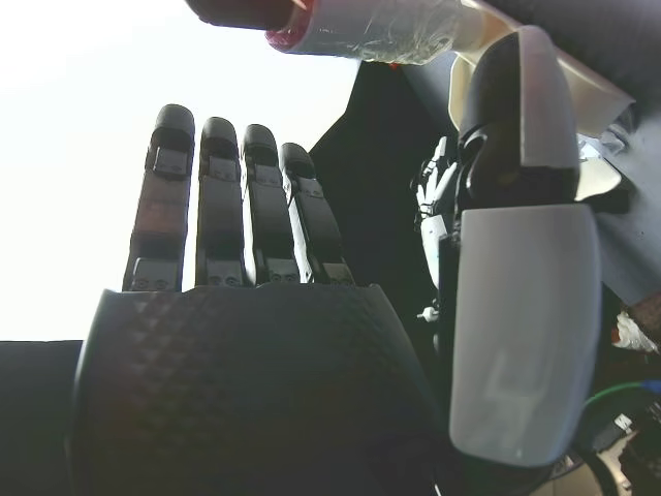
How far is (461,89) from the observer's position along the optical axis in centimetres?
35.0

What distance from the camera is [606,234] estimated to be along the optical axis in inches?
14.77

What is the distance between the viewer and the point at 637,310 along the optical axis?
0.341m

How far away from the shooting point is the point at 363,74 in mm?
612

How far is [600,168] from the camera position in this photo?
0.884ft

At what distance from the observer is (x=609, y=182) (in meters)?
0.270
